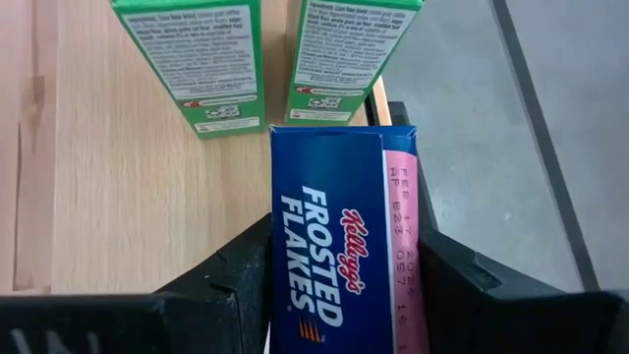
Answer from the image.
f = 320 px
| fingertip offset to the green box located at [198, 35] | 5 cm left, 6 cm up, 2 cm forward |
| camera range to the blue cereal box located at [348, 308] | 7 cm |
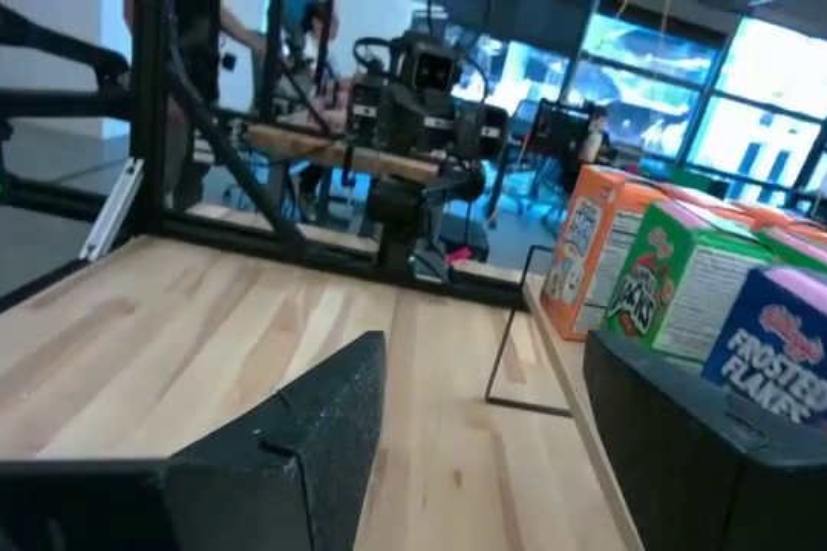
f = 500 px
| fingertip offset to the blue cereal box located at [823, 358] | 13 cm right, 4 cm down, 6 cm forward |
